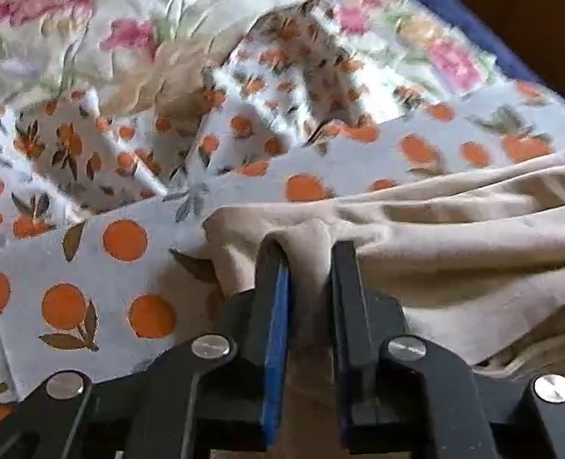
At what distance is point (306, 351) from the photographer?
0.366 ft

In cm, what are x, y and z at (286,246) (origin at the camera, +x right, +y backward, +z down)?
(0.1, -11.5, 0.4)

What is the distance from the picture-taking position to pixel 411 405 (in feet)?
0.234

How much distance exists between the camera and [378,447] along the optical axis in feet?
0.228

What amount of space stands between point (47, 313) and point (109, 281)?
0.096 feet

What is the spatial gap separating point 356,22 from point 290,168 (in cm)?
59.7

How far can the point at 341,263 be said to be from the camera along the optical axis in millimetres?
106

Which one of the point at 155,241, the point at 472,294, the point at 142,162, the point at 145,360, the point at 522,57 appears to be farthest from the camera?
the point at 522,57

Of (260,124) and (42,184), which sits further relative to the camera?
(260,124)

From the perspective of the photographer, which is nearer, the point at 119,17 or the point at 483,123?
the point at 483,123

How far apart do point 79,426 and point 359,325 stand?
5.1cm

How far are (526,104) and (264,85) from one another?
361 millimetres

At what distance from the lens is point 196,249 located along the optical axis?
0.638 feet

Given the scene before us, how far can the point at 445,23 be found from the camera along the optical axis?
766 mm

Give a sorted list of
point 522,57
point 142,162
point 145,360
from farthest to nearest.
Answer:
point 522,57
point 142,162
point 145,360

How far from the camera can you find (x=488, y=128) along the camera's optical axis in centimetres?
25.9

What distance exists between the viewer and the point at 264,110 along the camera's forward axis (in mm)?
520

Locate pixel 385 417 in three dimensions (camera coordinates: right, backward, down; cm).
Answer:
(1.5, -7.0, 3.0)

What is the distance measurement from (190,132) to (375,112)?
22.1 centimetres

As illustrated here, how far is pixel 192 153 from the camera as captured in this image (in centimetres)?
49.4

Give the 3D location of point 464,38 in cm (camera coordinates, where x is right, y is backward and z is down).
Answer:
(32.4, -75.1, -33.0)

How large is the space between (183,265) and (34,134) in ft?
1.333

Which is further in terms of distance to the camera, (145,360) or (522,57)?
(522,57)
